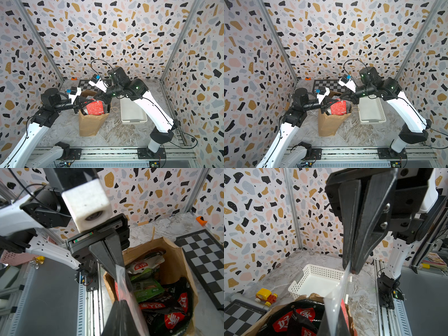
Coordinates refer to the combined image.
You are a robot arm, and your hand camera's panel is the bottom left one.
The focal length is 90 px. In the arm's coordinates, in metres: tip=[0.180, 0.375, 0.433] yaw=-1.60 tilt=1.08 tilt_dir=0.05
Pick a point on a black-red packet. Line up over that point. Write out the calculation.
Black-red packet: pixel (169, 313)
Going straight down, the gripper lands at: (121, 305)
Gap right in the image ≈ 0.096 m
Gap up in the image ≈ 0.005 m (measured parallel to the ground, though from here the point appears below the landing spot)
Image right, in the arm's axes = (cos(yaw), sin(yaw)) = (cos(-1.60), sin(-1.60)) = (-0.029, -1.000)
Image up, in the arm's axes = (-sin(yaw), cos(yaw)) = (1.000, -0.029)
Move = gap right * image right + gap up * image up = 0.096 * (-0.029, -1.000) + 0.005 * (1.000, -0.029) = (0.002, -0.096) m
Target = tip + move = (0.180, 0.375) + (0.002, -0.096) = (0.182, 0.279) m
Distance to move = sqrt(0.002^2 + (-0.096)^2) = 0.096 m
Lined up before moving (within 0.02 m)? 0.096 >= 0.02, so no
